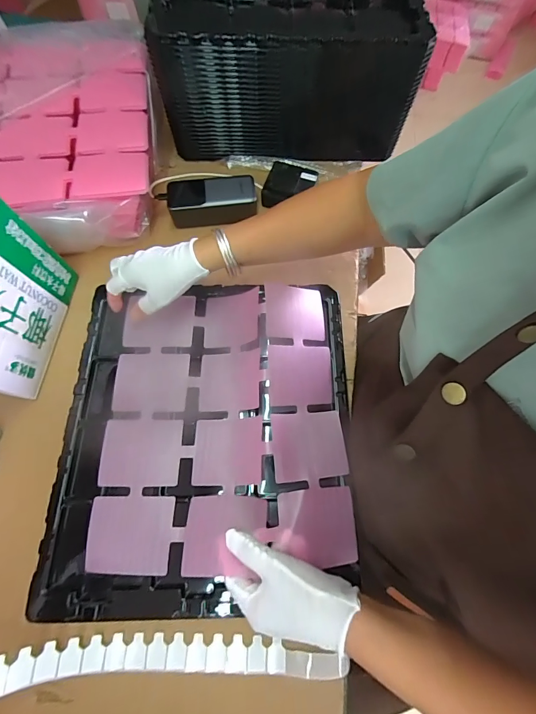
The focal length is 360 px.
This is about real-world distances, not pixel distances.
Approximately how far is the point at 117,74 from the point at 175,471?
57.8 cm

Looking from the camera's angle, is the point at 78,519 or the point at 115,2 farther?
the point at 115,2

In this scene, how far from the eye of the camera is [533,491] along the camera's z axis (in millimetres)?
233

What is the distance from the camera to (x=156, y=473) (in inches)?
17.53

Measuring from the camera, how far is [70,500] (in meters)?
0.435

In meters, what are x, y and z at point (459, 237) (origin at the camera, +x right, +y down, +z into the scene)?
(0.142, -0.090, 0.250)

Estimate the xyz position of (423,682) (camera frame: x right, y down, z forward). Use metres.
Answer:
(0.122, 0.247, 0.313)

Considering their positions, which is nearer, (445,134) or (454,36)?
(445,134)

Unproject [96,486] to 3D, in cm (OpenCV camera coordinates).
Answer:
(-19.1, 13.9, 44.0)

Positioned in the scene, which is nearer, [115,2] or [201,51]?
[201,51]

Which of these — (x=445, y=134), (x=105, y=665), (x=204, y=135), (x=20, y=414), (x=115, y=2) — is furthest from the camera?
(x=115, y=2)

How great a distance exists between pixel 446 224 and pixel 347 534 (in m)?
0.336

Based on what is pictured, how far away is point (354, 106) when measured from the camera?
481 millimetres

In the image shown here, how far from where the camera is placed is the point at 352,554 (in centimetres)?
41.7

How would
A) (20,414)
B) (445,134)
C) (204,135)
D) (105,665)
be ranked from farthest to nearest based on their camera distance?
1. (204,135)
2. (20,414)
3. (105,665)
4. (445,134)

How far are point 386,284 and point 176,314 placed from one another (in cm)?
54.5

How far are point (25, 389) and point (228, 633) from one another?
0.355m

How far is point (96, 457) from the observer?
1.479 ft

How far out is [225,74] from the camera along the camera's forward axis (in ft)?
1.455

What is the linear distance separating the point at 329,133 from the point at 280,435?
0.466 m

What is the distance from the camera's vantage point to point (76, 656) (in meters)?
0.407

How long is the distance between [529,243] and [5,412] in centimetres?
56.8

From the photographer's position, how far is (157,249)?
18.01 inches
